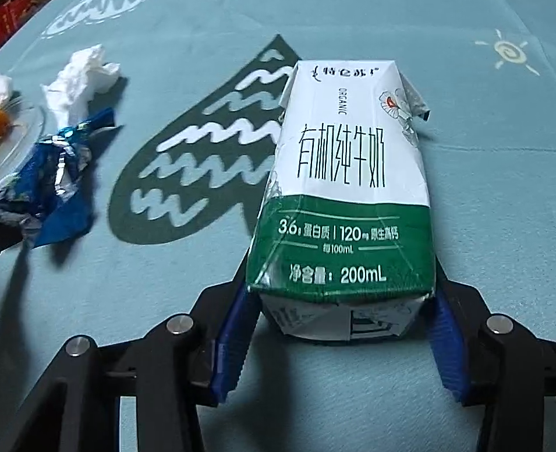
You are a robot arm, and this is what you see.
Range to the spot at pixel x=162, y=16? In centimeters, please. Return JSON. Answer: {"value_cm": 27.0}
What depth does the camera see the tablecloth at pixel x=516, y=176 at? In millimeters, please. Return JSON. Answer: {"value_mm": 137}
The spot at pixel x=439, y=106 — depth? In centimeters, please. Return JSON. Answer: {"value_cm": 16.5}
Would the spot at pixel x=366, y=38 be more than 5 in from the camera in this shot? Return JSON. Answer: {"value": true}
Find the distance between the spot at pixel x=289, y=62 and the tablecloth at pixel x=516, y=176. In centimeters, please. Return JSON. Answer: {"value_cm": 14.5}
